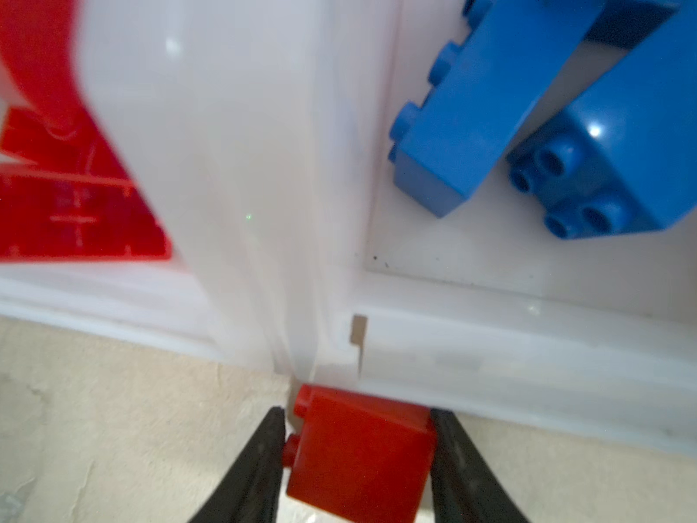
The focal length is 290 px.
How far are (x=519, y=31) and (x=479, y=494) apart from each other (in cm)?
9.1

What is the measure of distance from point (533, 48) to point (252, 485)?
107mm

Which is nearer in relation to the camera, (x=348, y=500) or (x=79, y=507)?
(x=348, y=500)

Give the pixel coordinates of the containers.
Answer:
(531,358)

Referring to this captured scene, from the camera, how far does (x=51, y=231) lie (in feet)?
0.188

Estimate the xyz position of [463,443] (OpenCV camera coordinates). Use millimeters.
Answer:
(30, 44, 75)

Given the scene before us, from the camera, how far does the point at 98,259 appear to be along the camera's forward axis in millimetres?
60

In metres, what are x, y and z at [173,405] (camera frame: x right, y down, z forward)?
(-0.064, 0.049, 0.111)

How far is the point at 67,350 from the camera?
0.117 metres

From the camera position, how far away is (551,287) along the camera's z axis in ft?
0.296

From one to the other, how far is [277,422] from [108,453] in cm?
8.1

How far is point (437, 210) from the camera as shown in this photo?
0.085 metres

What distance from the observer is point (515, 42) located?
61 millimetres

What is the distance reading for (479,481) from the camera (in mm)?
64

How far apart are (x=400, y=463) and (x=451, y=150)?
0.256ft

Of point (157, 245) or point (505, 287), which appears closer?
point (157, 245)

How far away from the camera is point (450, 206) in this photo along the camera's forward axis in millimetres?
75

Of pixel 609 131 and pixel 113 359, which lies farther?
pixel 113 359
